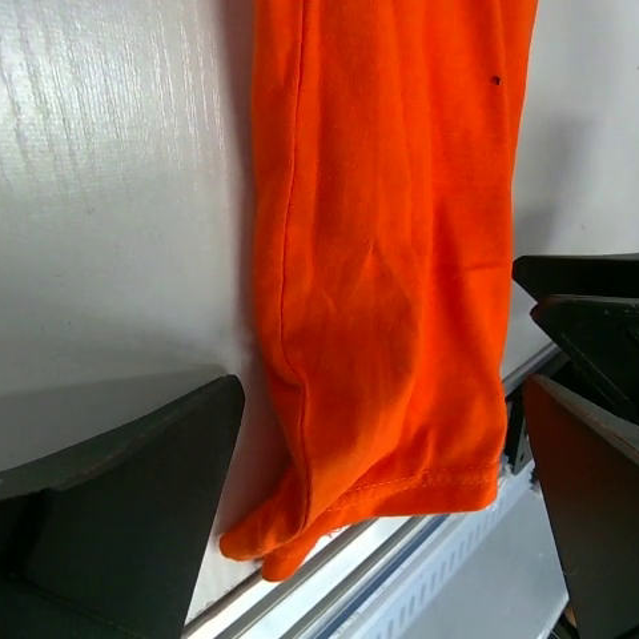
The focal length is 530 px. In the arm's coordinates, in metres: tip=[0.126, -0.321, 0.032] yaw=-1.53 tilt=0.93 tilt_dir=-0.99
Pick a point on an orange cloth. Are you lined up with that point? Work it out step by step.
Orange cloth: pixel (386, 100)
Where the gripper would land if it went straight down: (332, 372)
Error right in the image ≈ 0.019 m
Error up in the image ≈ 0.074 m
Image right, in the arm's axes = (cos(yaw), sin(yaw)) = (cos(-1.53), sin(-1.53)) = (0.041, -0.999)
Image up, in the arm's axes = (-sin(yaw), cos(yaw)) = (0.999, 0.041)
Move = error right · image right + error up · image up = 0.019 · (0.041, -0.999) + 0.074 · (0.999, 0.041) = (0.075, -0.016) m
New position = tip + move = (0.126, -0.321) + (0.075, -0.016) = (0.201, -0.337) m
Distance to move = √(0.075² + (-0.016)²) = 0.077 m
Lined up (within 0.02 m)? 0.077 ≥ 0.02, so no
